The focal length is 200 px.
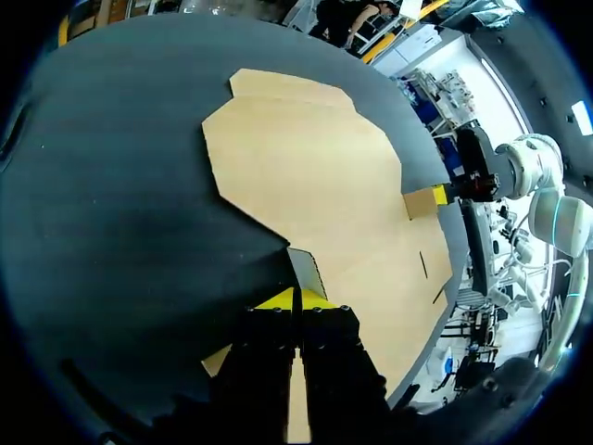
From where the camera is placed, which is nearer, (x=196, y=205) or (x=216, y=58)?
(x=196, y=205)

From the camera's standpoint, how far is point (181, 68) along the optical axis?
0.12 m

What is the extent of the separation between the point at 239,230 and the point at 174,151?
0.07 meters

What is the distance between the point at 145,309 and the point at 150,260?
2.9cm

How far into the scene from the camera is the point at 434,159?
0.44 m

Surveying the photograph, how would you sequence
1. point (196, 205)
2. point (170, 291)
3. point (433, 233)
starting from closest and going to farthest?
point (170, 291)
point (196, 205)
point (433, 233)

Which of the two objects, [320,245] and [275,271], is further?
[320,245]

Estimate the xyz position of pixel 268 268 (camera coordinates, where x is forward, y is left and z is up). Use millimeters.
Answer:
(122, 19, -33)

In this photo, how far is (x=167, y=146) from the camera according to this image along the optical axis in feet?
0.35

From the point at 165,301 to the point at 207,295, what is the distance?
0.03 metres

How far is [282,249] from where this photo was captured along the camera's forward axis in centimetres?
13.1

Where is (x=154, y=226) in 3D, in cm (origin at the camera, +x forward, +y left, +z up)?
(9.1, 8.3, -0.5)

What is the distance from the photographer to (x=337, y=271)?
14.9cm

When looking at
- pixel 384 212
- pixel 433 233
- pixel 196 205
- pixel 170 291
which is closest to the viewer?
pixel 170 291

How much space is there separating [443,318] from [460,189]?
23.3 centimetres

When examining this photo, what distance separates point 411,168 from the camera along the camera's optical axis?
0.30m

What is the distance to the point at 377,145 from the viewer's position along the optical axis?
0.25 meters

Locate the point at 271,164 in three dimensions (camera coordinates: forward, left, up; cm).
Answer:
(14.4, 2.0, 4.0)

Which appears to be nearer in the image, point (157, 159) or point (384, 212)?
point (157, 159)

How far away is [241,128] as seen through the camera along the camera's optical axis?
0.455 ft

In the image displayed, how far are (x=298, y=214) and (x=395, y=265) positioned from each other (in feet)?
0.42

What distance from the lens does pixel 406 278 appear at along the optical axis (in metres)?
0.20

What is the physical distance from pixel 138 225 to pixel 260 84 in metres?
0.17
